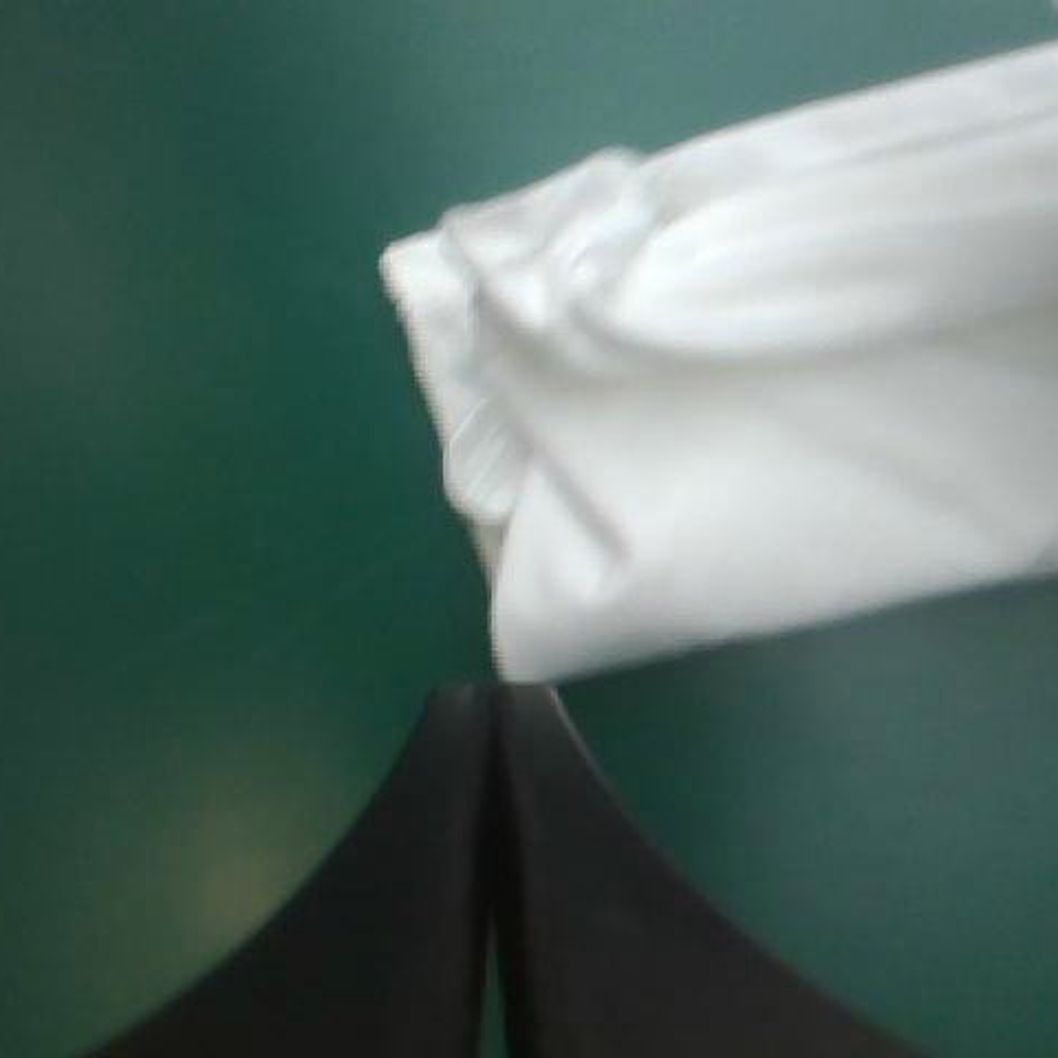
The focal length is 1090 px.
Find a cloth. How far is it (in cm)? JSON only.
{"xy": [854, 353], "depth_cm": 30.3}
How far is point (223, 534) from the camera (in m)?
0.332
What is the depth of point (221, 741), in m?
0.326
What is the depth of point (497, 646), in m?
0.310
